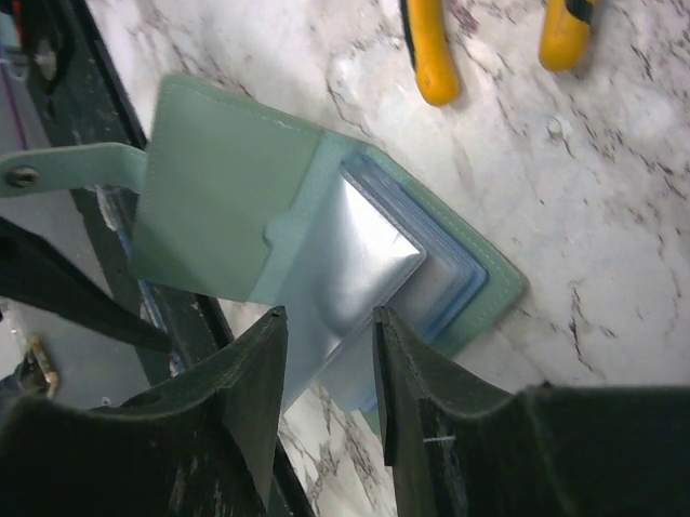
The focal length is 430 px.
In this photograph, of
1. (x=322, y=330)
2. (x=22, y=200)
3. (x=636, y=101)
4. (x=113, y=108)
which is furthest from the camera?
(x=22, y=200)

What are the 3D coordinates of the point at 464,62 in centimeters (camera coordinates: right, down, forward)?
(4.0, -6.6, 14.1)

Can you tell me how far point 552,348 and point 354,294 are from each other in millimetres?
78

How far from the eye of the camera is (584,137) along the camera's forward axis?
12.4cm

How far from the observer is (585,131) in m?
0.12

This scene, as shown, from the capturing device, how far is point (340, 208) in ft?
0.58

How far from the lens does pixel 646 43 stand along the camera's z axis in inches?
4.35

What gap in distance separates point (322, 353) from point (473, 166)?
10.9 cm

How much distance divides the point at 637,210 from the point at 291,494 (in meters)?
0.25

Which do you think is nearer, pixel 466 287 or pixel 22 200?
pixel 466 287

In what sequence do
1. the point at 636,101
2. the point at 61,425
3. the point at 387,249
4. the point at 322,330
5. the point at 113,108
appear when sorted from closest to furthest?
the point at 61,425 → the point at 636,101 → the point at 387,249 → the point at 322,330 → the point at 113,108

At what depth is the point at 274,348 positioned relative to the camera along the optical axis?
4.77 inches

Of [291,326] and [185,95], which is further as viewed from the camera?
[291,326]

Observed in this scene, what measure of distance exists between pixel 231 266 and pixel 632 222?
0.17 m

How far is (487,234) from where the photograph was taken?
0.492ft

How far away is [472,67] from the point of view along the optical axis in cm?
14.0

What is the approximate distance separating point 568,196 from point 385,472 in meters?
0.16

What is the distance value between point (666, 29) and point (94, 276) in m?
0.43

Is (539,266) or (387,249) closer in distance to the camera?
(539,266)

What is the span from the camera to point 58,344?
0.52m

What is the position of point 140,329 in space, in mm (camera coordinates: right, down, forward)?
(-84, 29, 174)

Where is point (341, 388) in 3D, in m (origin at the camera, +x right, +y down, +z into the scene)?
(-0.002, 0.064, 0.206)

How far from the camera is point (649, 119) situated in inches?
4.47
